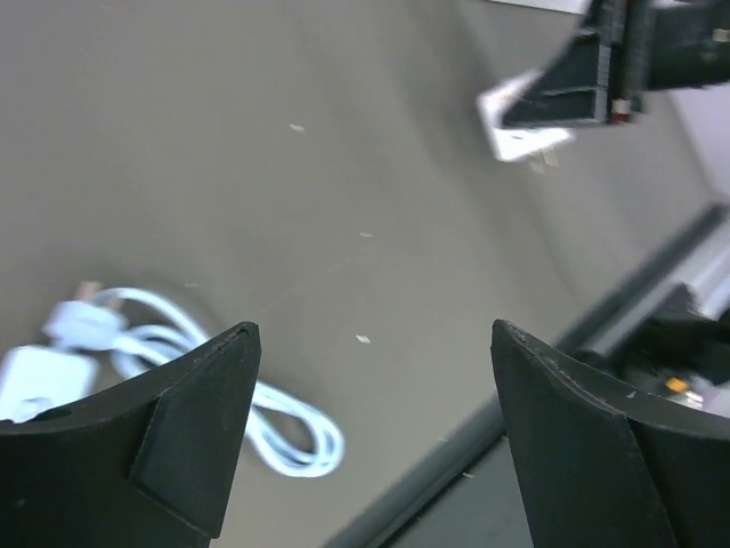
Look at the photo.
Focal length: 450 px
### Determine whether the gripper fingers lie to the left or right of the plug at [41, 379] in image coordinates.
Right

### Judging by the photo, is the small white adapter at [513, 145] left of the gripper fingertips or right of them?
Right

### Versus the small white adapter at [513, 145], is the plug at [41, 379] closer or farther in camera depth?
Closer

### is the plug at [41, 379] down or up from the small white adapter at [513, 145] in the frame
Down

